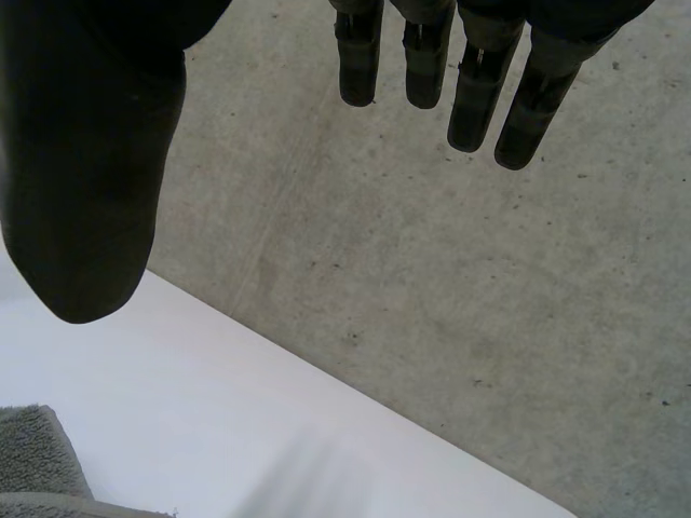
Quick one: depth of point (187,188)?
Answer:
74.3 cm.
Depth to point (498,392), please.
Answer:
I'd estimate 64.2 cm.
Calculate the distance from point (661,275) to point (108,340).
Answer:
It's about 72.4 cm.
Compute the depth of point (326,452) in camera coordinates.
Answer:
49.7 cm.
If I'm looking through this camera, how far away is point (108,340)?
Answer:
Maybe 50.4 cm.
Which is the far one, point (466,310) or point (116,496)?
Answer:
My answer is point (466,310).
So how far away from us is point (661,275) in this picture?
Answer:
Roughly 57.8 cm from the viewpoint.
